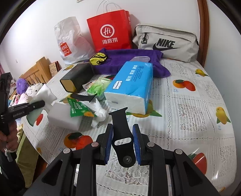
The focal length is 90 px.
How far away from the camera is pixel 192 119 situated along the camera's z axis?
0.168 m

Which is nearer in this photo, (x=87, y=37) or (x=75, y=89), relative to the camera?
(x=75, y=89)

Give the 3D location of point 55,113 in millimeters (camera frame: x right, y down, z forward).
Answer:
(-154, 34, 182)

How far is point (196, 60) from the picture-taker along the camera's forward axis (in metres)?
0.390

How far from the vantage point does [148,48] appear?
16.68 inches

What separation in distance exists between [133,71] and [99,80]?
4.52 inches

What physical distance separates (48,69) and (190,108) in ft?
4.089

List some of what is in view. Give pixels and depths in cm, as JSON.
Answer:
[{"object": "grey pouch", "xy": [166, 43], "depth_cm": 36.1}, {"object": "white plastic bag", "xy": [70, 40], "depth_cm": 42.1}, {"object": "black watch strap", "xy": [121, 134], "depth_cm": 11.2}, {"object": "red paper bag", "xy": [110, 31], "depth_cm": 43.0}]

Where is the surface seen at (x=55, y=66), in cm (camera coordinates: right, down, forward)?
(-69.7, -34.4, 78.5)

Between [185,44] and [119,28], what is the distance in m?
0.355

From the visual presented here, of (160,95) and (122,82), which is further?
(160,95)

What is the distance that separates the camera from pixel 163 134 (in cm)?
16.2

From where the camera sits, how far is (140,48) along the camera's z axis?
0.450 m

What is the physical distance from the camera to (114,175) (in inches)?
4.80

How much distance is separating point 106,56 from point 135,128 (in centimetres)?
46.5

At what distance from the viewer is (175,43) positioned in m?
0.343

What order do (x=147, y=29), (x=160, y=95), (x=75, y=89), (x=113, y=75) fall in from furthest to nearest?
(x=147, y=29) > (x=113, y=75) > (x=75, y=89) > (x=160, y=95)

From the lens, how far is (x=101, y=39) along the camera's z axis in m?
0.476
